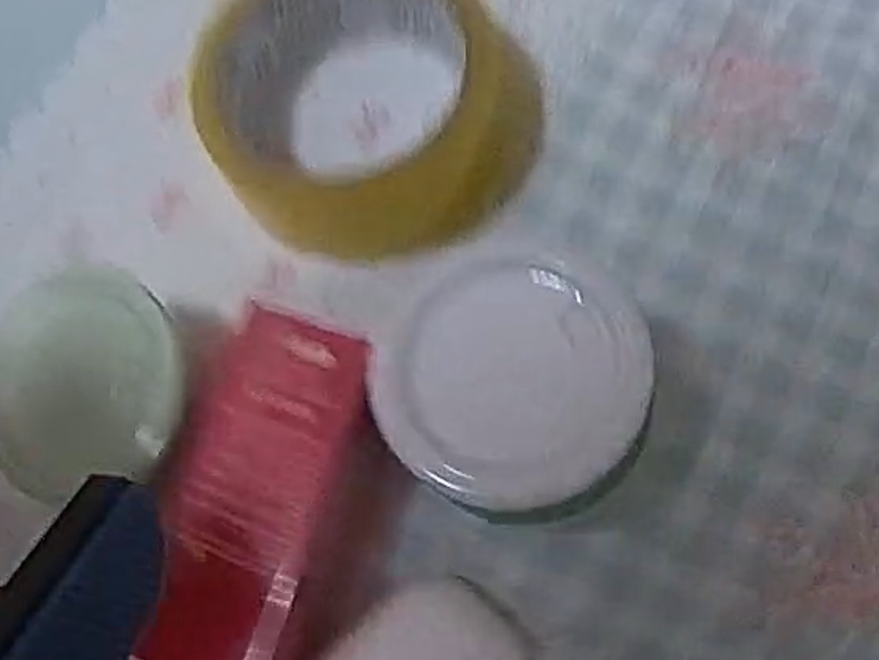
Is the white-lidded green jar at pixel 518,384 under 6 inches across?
yes
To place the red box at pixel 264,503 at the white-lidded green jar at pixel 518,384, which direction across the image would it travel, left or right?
right
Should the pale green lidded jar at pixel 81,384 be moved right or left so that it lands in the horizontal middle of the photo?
right
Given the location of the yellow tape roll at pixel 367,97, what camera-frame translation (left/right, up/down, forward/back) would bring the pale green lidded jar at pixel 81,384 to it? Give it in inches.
right by 2.7 inches; up by 3.3 inches; forward by 2.7 inches
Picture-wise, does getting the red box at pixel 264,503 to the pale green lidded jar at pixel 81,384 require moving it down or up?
up
